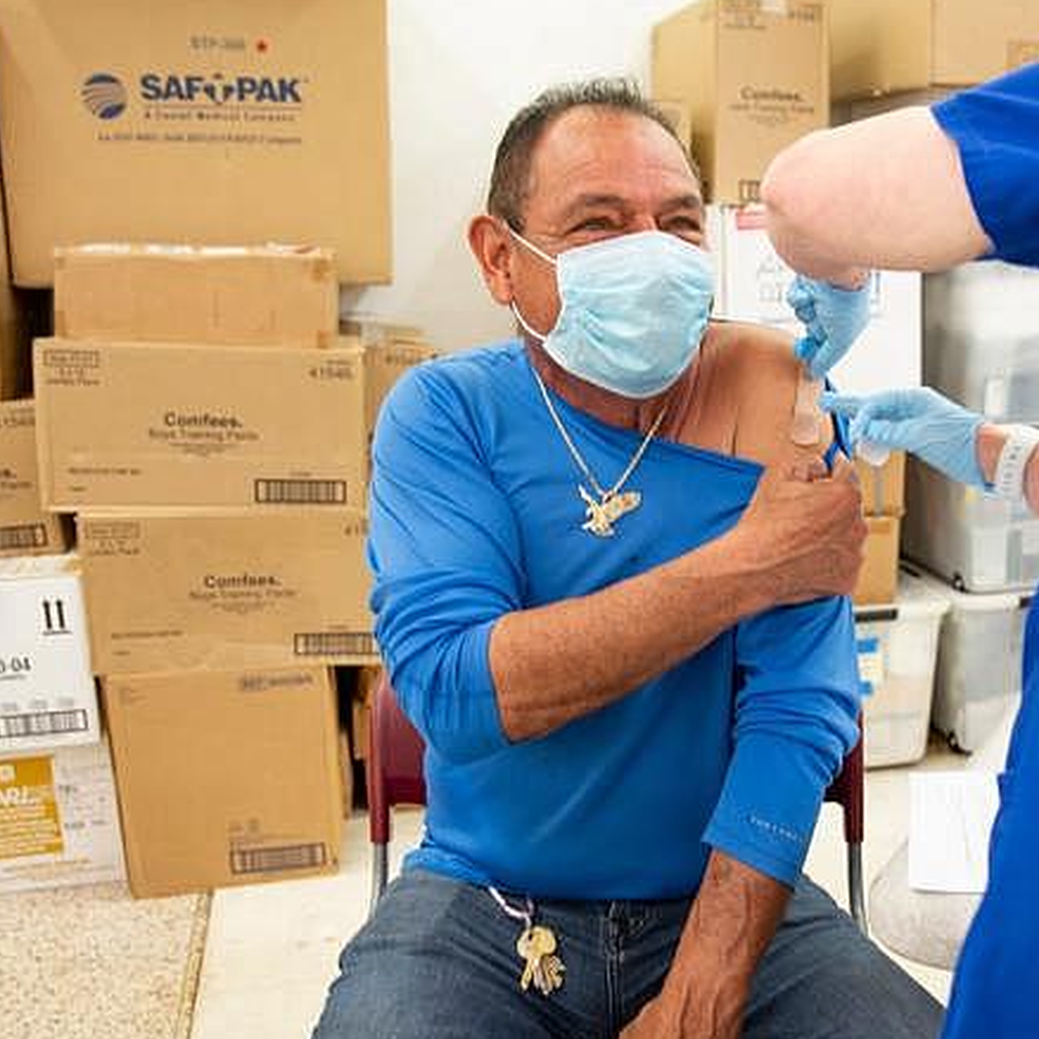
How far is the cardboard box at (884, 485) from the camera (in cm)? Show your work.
Edges: (895, 453), (895, 517)
Real size ≈ 14.4 cm
Apparent size = 517 − 453 = 64 px
Focal length ≈ 1370 px
Distance from the camera = focal length × real size / apparent size = 1370 × 14.4 / 64 = 308.2 cm
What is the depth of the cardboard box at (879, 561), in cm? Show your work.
Edges: (889, 515), (872, 606)
Real size ≈ 20.9 cm
Apparent size = √((889 − 872)² + (606 − 515)²) = 93 px
Distance from the camera = focal length × real size / apparent size = 1370 × 20.9 / 93 = 307.9 cm
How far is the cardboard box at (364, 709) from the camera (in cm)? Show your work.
Edges: (373, 664), (357, 760)
Real size ≈ 20.1 cm
Apparent size = √((373 − 357)² + (760 − 664)²) = 97 px
Distance from the camera = focal length × real size / apparent size = 1370 × 20.1 / 97 = 283.9 cm
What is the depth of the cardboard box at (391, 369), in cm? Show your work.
Edges: (437, 351), (368, 424)
Real size ≈ 20.4 cm
Apparent size = √((437 − 368)² + (424 − 351)²) = 100 px
Distance from the camera = focal length × real size / apparent size = 1370 × 20.4 / 100 = 279.5 cm
